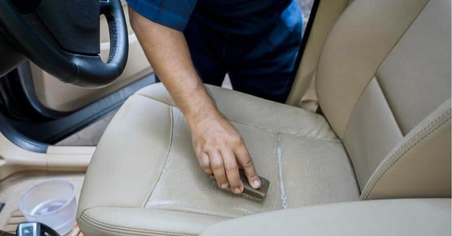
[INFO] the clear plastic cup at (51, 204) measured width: 0.12 meters.
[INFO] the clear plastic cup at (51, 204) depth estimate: 1.24 meters.
